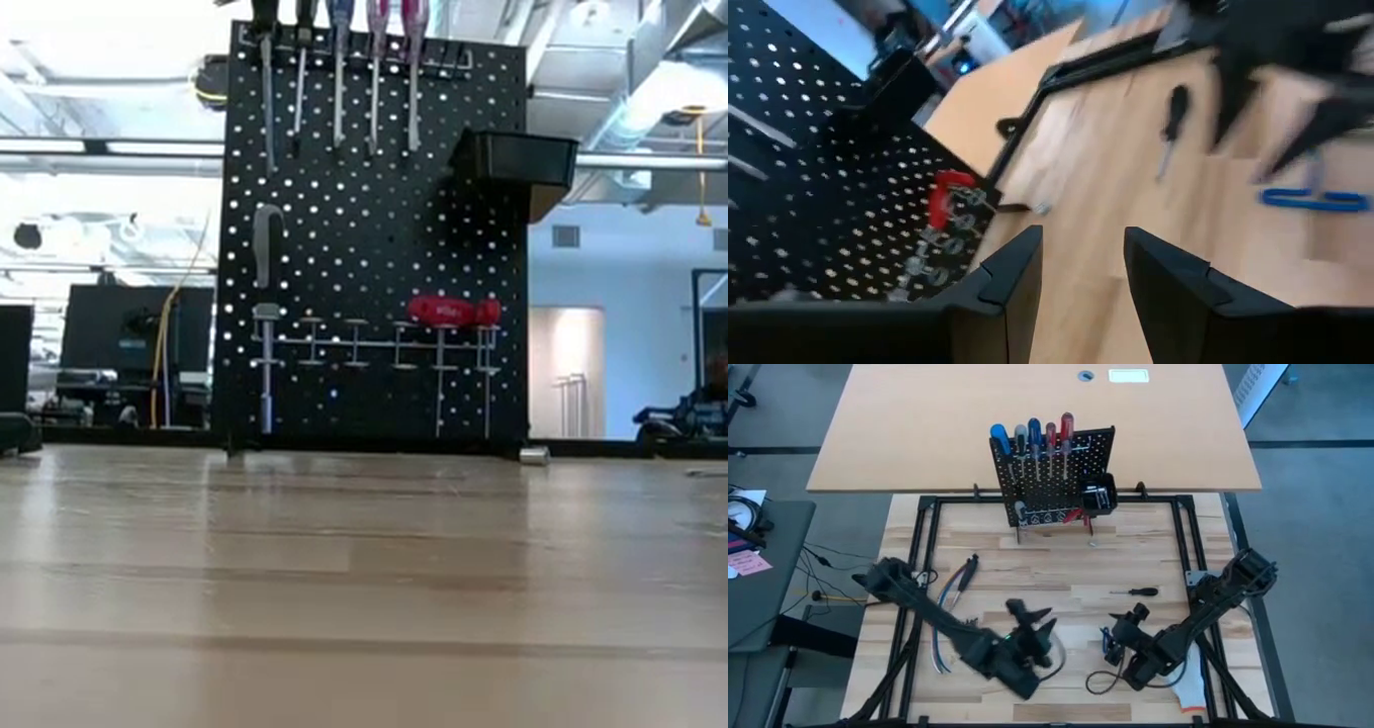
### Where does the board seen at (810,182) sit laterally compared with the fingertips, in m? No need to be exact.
Left by 0.28 m.

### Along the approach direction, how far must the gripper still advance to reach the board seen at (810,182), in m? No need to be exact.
0.24 m.

